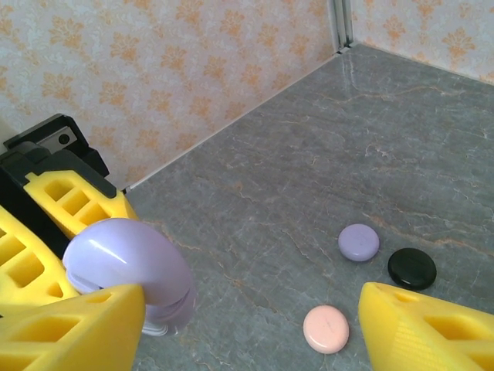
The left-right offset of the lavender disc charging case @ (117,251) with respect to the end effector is 0.044 meters to the left.
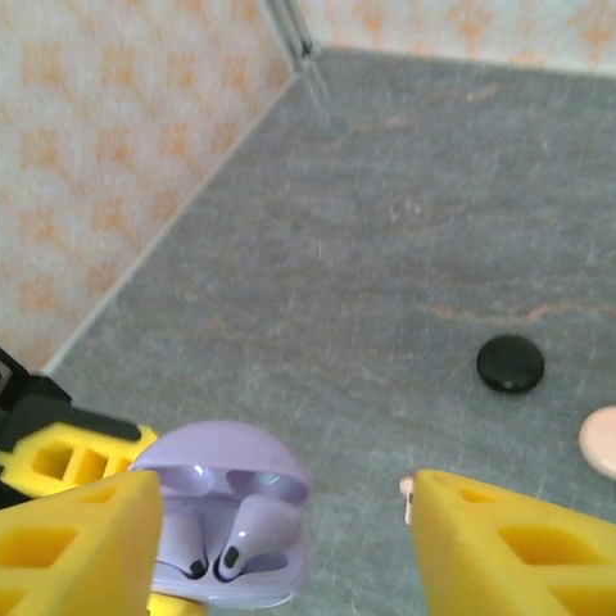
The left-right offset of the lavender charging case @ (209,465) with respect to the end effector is 0.019 meters to the left.
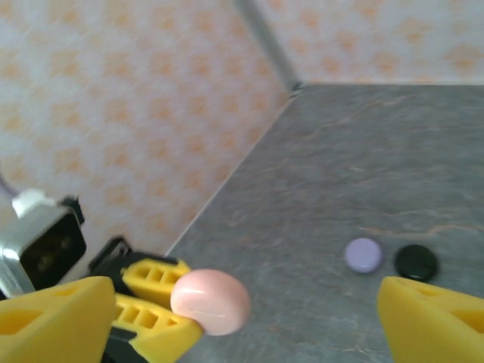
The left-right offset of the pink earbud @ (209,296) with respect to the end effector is 0.021 meters to the left.
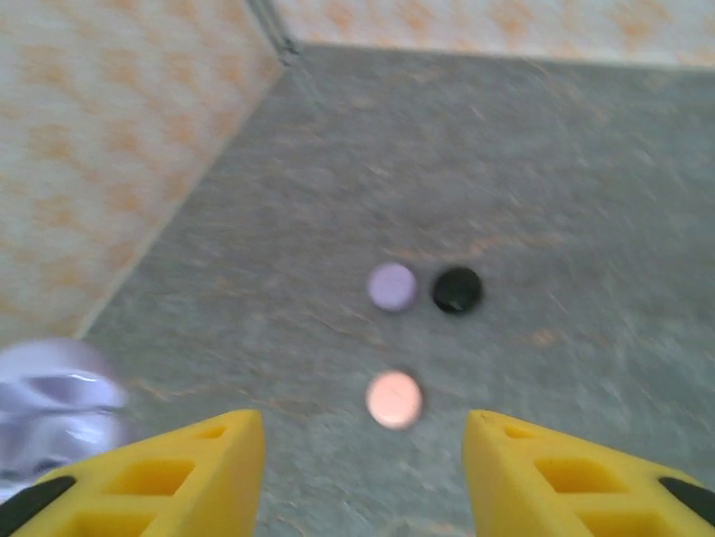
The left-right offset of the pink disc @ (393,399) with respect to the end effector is 0.028 meters to the right.
